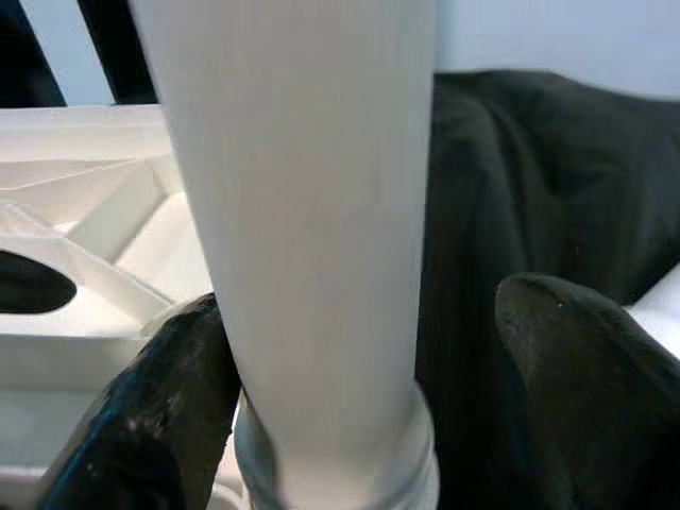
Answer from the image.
Could you check if the surface at <240, 393> is closer to the camera than 5 cm? True or false?
False.

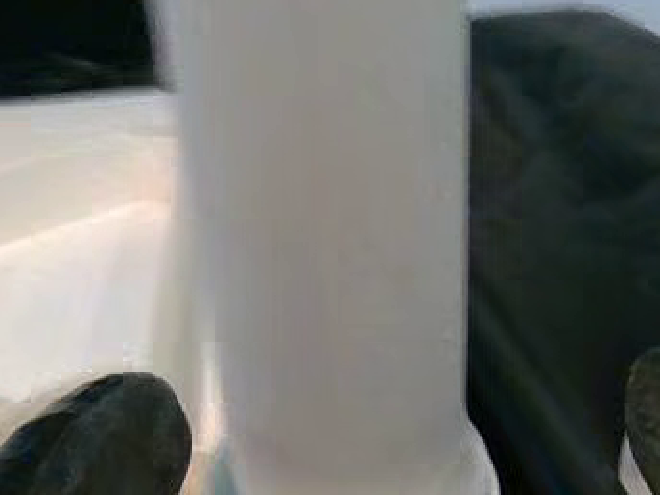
Could you check if the surface at <104, 411> is closer to the camera than 4.7 cm? True or false?
False.

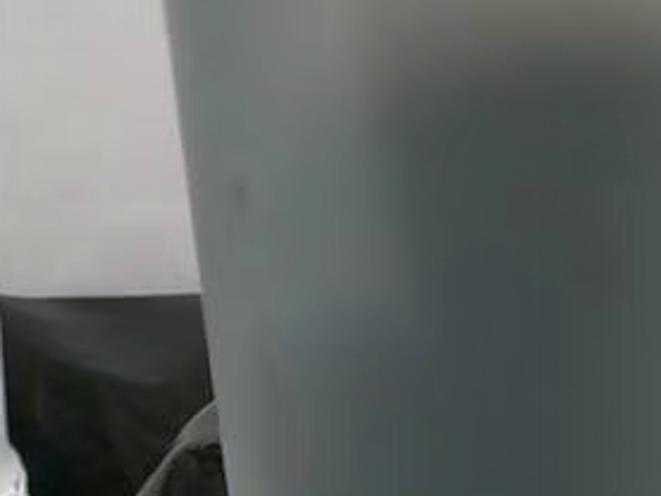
Could you check if the surface at <366, 232> is closer to the camera than 3 cm? True or false?
False.

